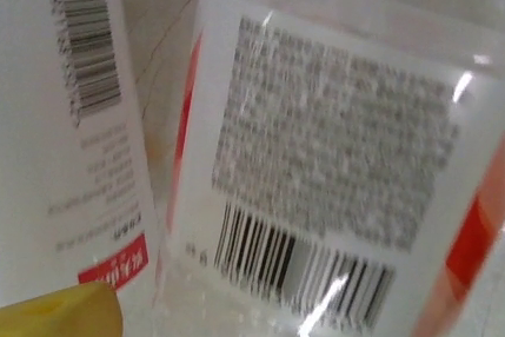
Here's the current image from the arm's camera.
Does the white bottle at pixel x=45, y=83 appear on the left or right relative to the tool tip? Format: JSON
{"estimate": "left"}
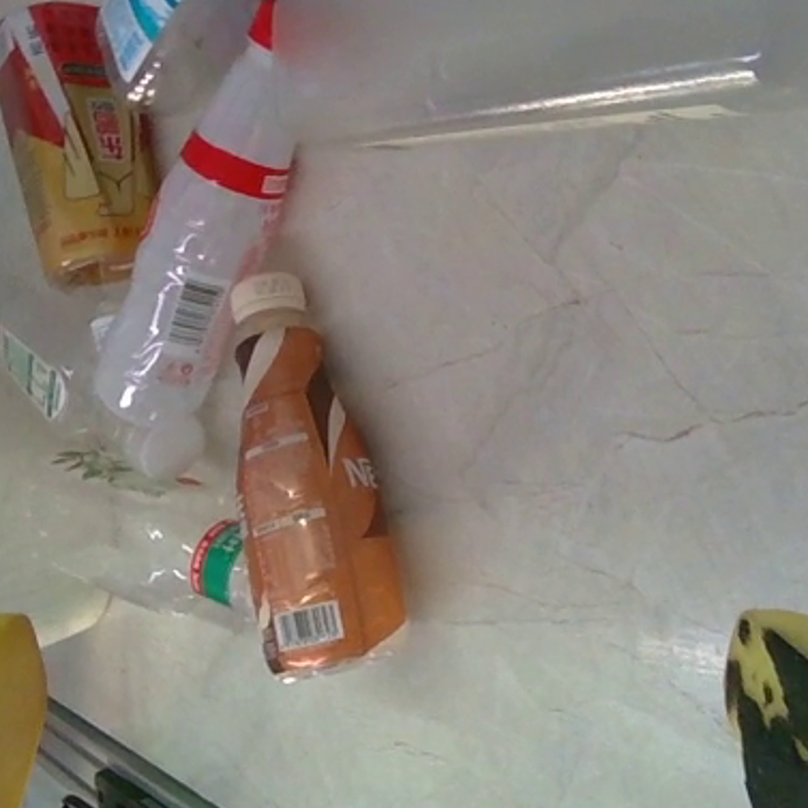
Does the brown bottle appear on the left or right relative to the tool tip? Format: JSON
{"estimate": "left"}
